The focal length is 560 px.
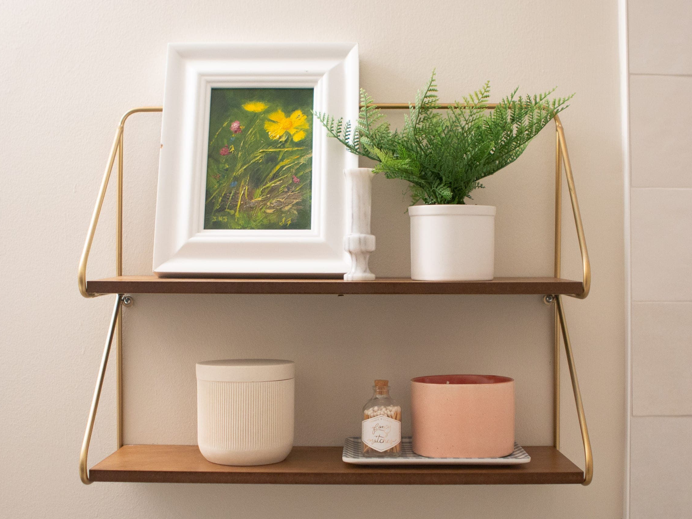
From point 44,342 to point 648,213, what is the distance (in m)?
0.93

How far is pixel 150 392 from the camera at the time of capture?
0.85 m

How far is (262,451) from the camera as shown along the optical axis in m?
0.74

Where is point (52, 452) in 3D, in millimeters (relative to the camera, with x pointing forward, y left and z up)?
(858, 449, -296)

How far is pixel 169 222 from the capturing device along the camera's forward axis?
2.62 feet

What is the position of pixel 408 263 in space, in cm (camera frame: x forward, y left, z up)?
(85, -9, -1)

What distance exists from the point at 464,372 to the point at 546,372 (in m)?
0.12

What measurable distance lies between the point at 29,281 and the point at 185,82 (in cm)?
39

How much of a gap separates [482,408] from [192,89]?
61 cm

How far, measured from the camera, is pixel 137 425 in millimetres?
852

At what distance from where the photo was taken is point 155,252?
0.79m

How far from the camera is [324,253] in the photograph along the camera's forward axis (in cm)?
79

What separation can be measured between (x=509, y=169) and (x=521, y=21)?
229 mm

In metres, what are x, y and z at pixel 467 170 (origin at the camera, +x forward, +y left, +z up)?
(0.74, -0.16, 0.12)

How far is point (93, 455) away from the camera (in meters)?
0.85

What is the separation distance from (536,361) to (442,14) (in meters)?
0.55

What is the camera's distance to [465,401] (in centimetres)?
73

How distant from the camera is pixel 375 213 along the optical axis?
847 mm
